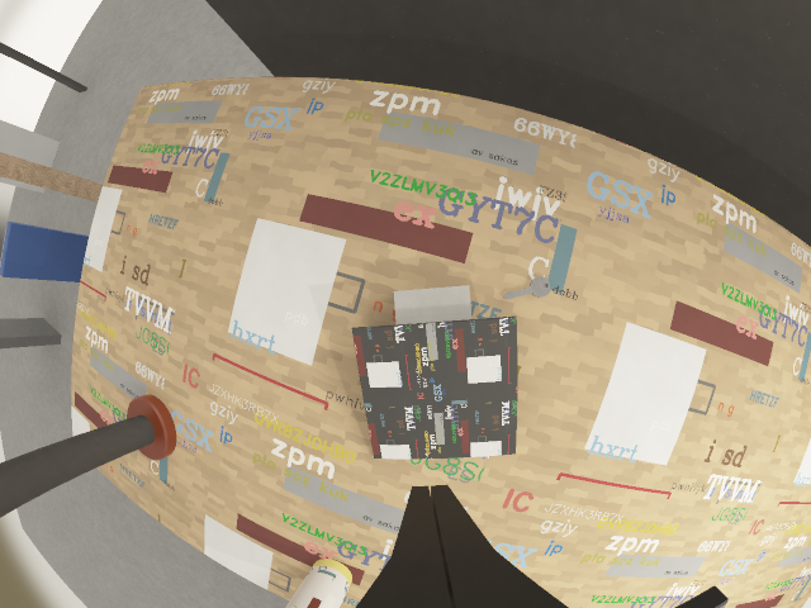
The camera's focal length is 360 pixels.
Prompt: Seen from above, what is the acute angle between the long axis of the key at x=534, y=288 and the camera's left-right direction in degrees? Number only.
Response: 14

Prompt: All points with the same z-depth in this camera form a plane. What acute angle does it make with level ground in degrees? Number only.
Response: 9

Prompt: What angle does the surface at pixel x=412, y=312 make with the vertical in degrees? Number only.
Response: 90

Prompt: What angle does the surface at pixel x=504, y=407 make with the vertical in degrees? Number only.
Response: 76

